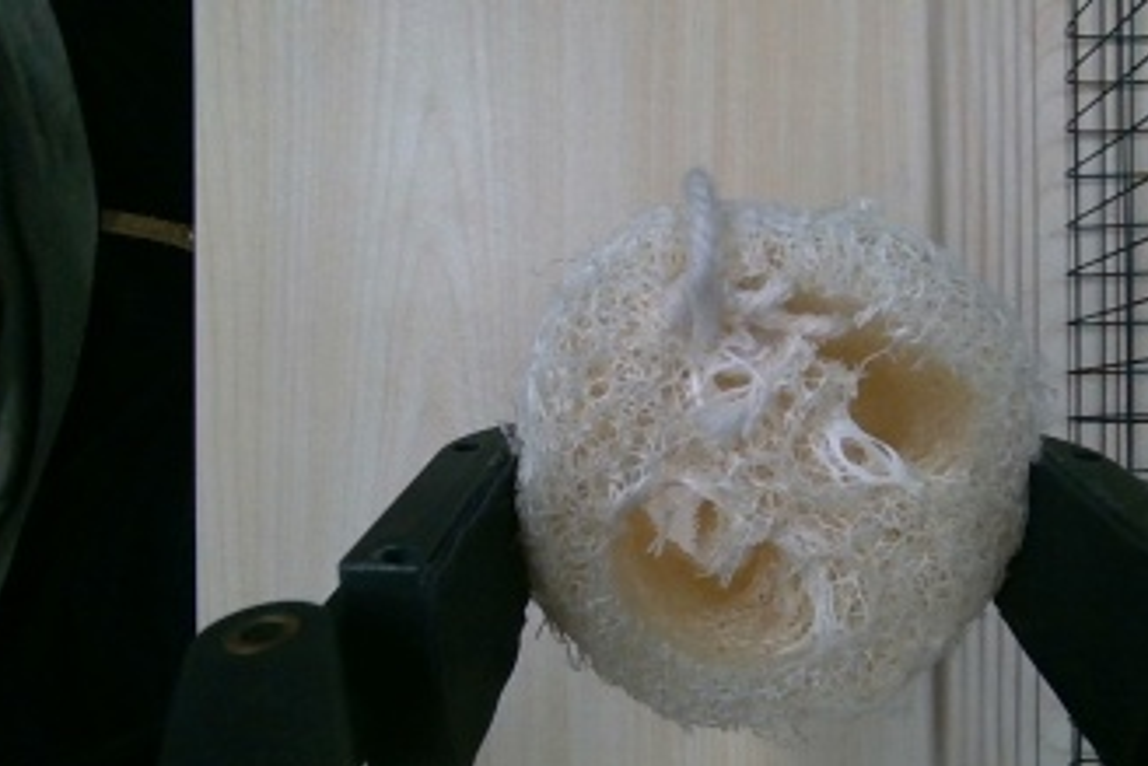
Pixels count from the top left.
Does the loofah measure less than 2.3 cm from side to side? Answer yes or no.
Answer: no
